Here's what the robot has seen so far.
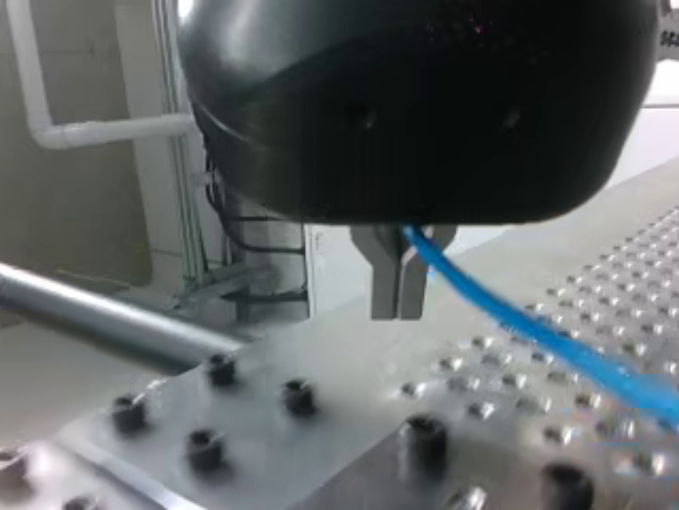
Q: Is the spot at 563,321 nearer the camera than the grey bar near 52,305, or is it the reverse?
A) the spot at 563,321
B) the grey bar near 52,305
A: A
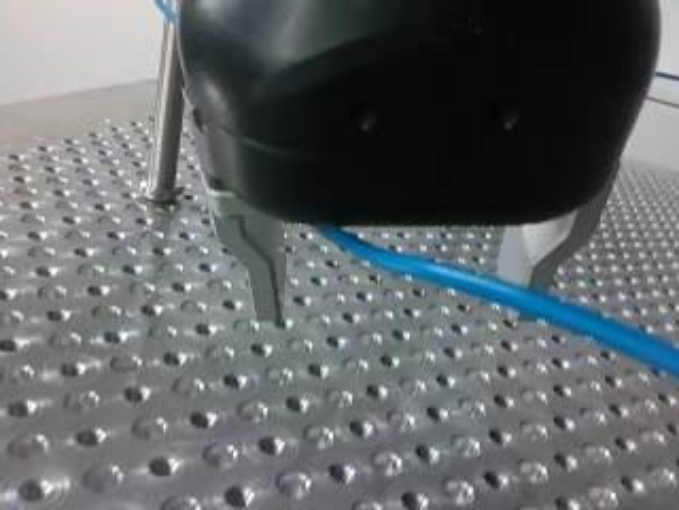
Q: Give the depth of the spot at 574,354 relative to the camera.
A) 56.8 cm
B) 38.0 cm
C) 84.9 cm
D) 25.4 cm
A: D
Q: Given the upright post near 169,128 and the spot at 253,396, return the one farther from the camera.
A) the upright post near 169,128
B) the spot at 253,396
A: A
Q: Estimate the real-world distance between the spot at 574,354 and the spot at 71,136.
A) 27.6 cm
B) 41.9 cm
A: A
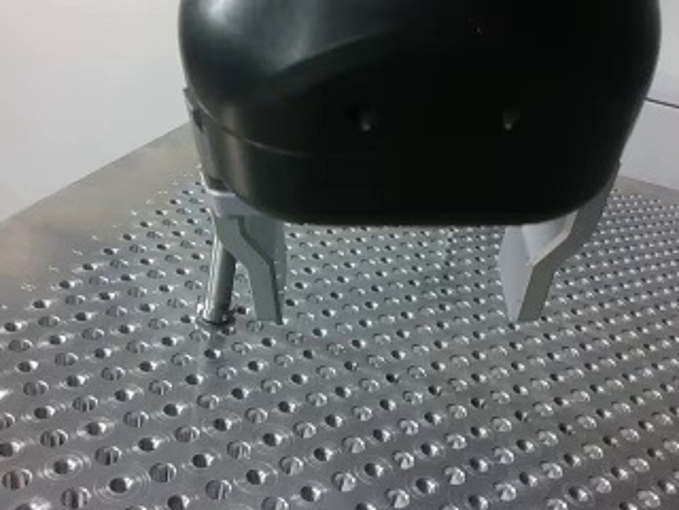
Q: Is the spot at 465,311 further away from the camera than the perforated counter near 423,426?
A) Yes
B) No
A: A
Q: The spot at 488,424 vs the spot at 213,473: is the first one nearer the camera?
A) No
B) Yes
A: A
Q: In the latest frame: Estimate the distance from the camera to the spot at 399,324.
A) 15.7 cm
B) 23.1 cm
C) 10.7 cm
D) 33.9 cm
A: D
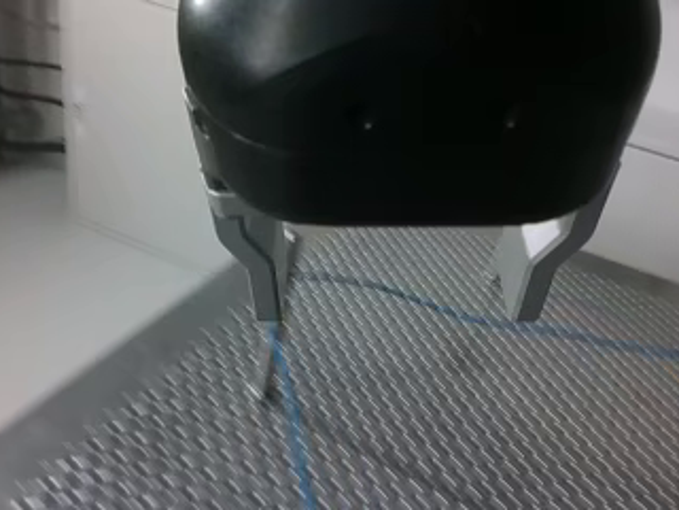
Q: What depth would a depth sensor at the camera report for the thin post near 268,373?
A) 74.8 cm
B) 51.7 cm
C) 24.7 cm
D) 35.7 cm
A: B
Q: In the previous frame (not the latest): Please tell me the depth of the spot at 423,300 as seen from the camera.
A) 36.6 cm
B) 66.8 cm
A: A
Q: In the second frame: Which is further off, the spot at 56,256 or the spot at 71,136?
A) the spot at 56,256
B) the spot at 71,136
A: B
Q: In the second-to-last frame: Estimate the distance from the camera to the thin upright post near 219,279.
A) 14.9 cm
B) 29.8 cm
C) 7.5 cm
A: B
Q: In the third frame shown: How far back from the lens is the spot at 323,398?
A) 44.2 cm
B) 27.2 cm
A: B
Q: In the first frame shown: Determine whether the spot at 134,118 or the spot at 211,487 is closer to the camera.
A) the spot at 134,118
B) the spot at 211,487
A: B
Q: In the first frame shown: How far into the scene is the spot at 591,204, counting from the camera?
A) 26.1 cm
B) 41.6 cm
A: B
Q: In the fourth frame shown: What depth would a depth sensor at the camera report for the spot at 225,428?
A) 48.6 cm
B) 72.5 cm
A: A
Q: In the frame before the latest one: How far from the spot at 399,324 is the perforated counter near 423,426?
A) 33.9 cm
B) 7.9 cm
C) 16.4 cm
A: B
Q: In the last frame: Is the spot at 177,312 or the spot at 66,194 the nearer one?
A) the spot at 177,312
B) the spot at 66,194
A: A
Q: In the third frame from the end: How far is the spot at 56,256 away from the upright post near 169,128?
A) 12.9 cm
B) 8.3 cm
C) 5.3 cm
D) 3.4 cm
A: B
